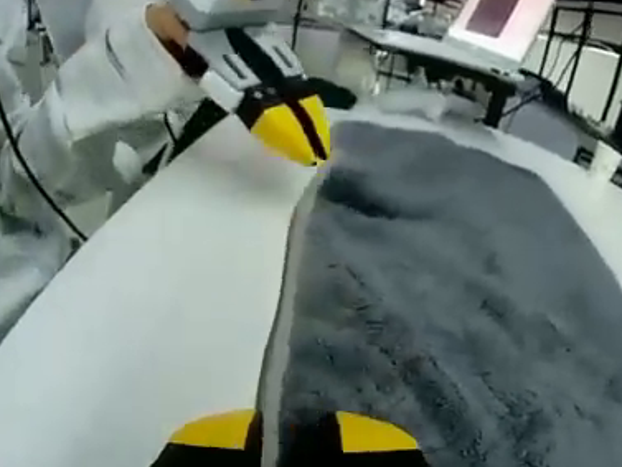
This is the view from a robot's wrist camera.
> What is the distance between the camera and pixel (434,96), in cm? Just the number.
53.7
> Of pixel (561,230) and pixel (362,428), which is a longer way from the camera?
pixel (561,230)
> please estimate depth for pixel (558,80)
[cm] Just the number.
401.2
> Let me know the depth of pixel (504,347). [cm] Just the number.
17.2
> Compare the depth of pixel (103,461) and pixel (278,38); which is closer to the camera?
pixel (103,461)
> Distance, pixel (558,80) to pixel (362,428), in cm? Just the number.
600.6
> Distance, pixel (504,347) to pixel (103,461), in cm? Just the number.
20.8
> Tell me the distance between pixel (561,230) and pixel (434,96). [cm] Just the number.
32.4
